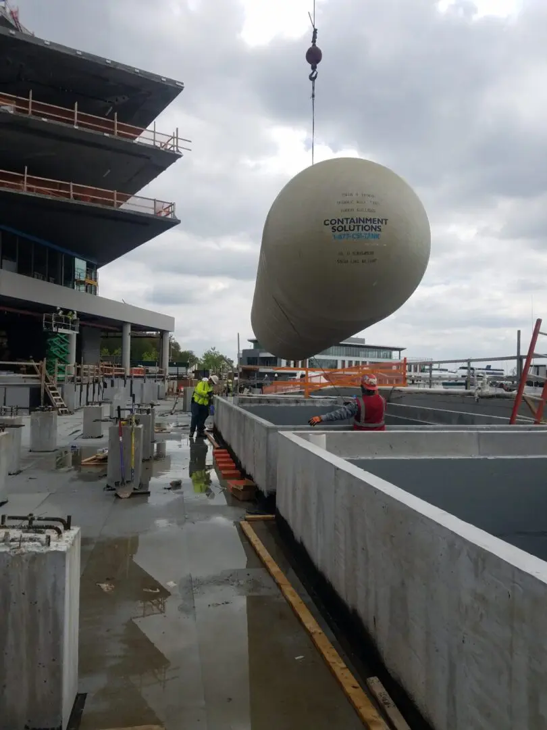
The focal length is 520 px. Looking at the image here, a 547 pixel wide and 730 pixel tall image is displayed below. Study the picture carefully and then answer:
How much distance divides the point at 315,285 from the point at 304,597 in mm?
2680

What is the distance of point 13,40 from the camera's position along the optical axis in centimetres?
2181

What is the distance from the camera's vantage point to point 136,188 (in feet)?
100

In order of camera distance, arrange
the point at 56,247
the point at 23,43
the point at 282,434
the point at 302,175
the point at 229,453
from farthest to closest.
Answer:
the point at 56,247 > the point at 23,43 > the point at 229,453 > the point at 282,434 > the point at 302,175

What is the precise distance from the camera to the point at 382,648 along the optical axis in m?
3.13

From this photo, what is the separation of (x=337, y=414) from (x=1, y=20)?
3019 cm

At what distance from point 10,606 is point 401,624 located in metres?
2.02

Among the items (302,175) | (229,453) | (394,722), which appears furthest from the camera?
(229,453)

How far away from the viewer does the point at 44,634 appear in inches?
99.8

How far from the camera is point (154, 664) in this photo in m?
3.32

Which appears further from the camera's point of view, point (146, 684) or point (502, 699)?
point (146, 684)

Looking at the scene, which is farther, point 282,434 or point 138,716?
point 282,434

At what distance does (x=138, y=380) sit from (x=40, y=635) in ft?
101

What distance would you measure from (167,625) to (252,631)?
0.63 meters

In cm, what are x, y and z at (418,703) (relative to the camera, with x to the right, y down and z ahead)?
(74, 174, 268)

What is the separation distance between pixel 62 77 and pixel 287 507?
26097 millimetres

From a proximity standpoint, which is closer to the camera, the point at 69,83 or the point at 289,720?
the point at 289,720

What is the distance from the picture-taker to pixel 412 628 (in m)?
2.76

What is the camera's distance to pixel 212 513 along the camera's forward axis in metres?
6.84

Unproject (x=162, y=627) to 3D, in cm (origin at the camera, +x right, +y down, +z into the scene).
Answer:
(-80, 190, 379)

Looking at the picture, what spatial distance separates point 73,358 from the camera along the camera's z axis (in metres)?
30.4

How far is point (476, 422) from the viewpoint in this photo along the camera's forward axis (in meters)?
9.03

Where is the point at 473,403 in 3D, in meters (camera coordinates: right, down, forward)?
(4.36, 0.85, 11.42)
